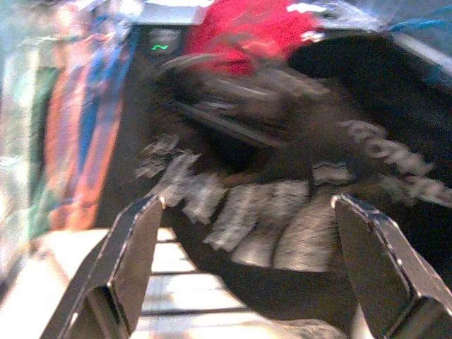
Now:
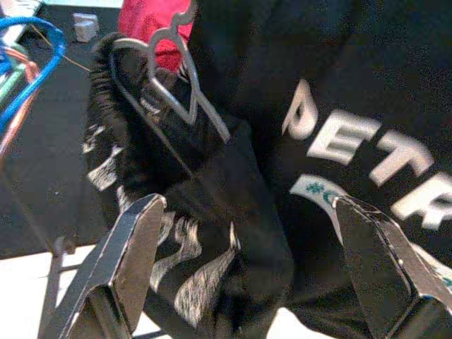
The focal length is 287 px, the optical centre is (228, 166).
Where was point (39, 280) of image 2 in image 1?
hidden
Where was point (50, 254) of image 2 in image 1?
hidden
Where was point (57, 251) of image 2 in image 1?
hidden
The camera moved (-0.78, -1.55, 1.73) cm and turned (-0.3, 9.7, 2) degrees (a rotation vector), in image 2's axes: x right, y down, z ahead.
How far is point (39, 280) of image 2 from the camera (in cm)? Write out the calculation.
In image 1: hidden, so can't triangulate
Depth ~ 84.8 cm
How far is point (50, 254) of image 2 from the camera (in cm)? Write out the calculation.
In image 1: hidden, so can't triangulate
Depth ~ 87.2 cm
